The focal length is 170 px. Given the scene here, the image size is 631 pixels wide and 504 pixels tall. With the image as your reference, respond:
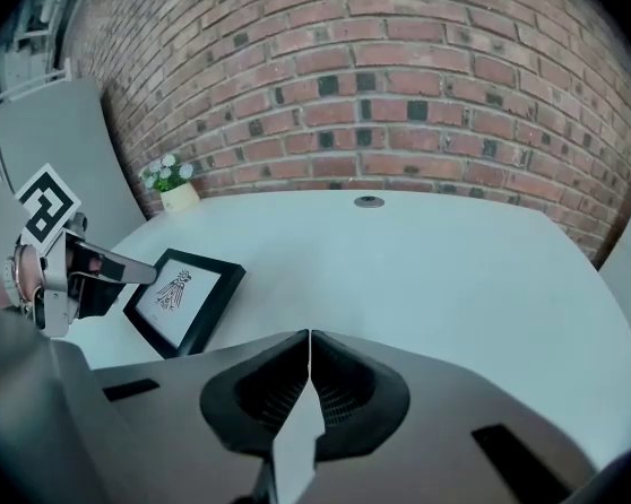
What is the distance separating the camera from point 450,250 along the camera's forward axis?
0.188 meters

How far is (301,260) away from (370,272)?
8.3 centimetres

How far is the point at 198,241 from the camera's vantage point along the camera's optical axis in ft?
0.927

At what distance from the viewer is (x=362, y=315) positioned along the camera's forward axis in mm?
143

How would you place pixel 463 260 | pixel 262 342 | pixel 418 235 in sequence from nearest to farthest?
1. pixel 262 342
2. pixel 463 260
3. pixel 418 235

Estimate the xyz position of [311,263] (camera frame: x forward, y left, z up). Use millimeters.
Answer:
(201, 5, -14)

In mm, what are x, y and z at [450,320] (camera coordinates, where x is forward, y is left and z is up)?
(123, -120, -60)

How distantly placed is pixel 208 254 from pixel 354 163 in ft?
1.145

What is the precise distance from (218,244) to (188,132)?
0.443m

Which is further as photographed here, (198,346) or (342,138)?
(342,138)

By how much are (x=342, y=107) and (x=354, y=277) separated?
1.121ft

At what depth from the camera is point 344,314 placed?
0.146 m

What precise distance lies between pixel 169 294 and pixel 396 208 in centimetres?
36.1

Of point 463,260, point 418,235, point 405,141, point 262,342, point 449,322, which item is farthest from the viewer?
point 405,141

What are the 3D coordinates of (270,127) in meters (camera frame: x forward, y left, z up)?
(0.346, 0.105, 0.297)

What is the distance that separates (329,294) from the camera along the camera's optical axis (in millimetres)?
165

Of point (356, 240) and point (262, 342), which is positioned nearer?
point (262, 342)

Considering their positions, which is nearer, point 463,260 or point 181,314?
point 181,314

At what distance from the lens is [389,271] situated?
0.177 m

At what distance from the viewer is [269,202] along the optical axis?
373 mm

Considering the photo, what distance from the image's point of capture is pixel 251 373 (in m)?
0.059

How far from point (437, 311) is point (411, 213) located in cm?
18.7

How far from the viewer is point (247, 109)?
12.80 inches
